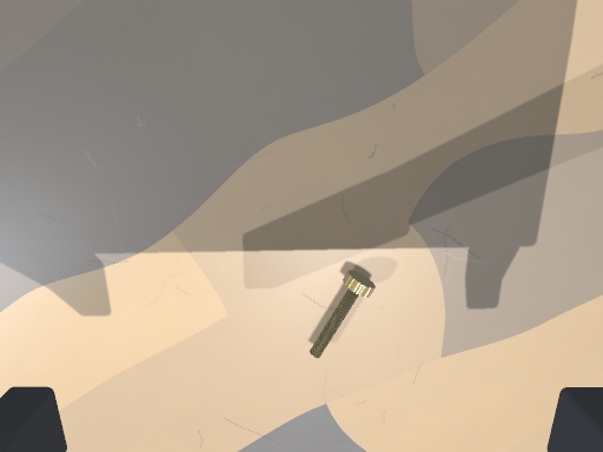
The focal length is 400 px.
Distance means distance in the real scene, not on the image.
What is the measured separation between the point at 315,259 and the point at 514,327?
0.071m

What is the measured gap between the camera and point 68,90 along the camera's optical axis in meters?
0.109

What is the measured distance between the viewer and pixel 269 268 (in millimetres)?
126

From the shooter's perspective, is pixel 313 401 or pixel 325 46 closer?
pixel 325 46

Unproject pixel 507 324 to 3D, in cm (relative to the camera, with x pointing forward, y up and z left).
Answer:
(13.3, -3.3, -6.8)

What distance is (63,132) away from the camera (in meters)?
0.113

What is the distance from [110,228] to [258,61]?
0.066 m

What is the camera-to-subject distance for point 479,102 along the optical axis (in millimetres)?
112

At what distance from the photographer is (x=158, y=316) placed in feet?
0.426

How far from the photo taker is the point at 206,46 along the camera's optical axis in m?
0.107

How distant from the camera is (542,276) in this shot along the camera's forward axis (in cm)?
12.8

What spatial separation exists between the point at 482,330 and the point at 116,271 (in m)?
0.120

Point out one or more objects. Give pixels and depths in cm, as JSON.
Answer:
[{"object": "bolt", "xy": [356, 288], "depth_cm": 11.8}]

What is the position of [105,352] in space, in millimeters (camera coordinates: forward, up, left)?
(133, -42, 65)

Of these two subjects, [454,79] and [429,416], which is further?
[429,416]

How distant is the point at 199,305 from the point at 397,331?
6.5cm

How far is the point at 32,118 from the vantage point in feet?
0.366
